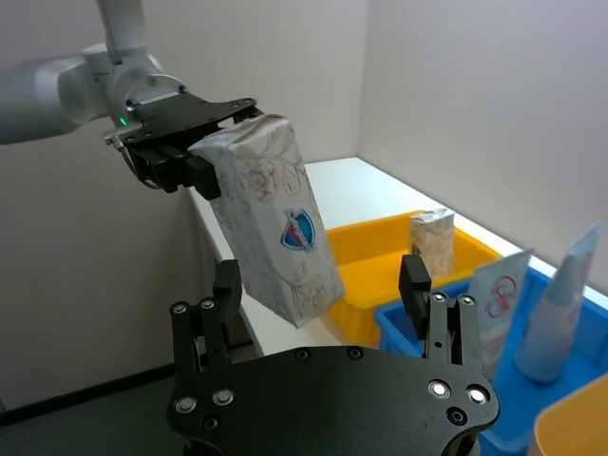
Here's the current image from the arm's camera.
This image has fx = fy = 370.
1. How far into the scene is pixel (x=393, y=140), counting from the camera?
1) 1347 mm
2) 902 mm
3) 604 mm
2
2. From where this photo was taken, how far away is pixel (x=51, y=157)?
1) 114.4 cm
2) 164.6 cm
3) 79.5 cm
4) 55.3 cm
3
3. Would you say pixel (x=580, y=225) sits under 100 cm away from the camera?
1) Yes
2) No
1
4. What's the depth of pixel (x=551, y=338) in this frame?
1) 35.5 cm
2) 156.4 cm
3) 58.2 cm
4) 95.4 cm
1
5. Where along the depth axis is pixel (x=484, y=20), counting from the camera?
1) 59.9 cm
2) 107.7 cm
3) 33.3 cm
1
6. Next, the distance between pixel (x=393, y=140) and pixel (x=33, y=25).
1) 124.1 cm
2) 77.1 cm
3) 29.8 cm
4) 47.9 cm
2
